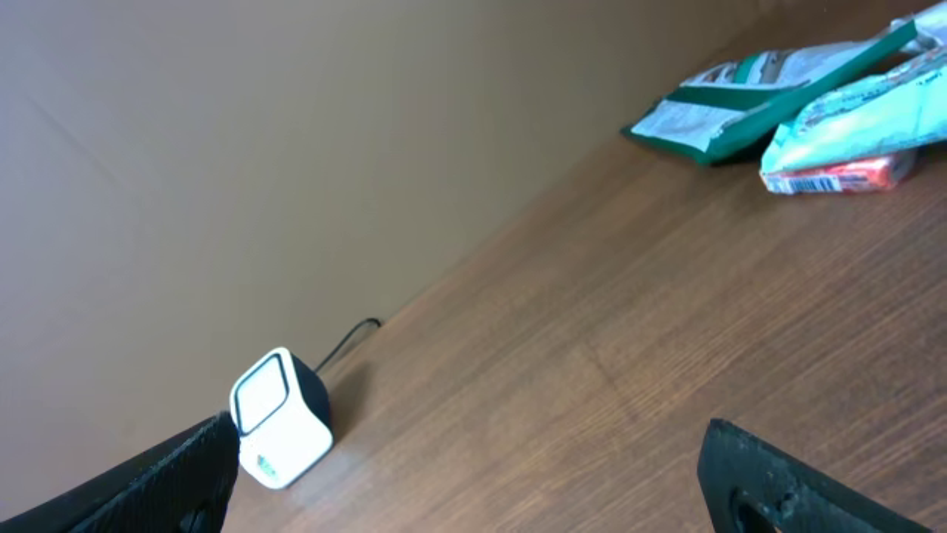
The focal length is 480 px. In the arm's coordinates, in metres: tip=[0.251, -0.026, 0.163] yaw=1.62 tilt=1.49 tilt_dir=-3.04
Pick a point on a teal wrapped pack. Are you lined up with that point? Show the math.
Teal wrapped pack: pixel (850, 126)
Going straight down, the gripper lands: below the picture
Error right in the picture ≈ 0.190 m
Error up in the picture ≈ 0.232 m
Picture right, in the arm's axes = (cos(yaw), sin(yaw)) = (cos(1.62), sin(1.62)) = (-0.049, 0.999)
Picture up, in the arm's axes = (-sin(yaw), cos(yaw)) = (-0.999, -0.049)
Move = error right · picture right + error up · picture up = 0.190 · (-0.049, 0.999) + 0.232 · (-0.999, -0.049) = (-0.241, 0.178) m
Goal = tip + move = (0.251, -0.026) + (-0.241, 0.178) = (0.010, 0.152) m
Distance to move = √((-0.241)² + 0.178²) = 0.300 m
Lined up (within 0.02 m)? 0.300 ≥ 0.02, so no
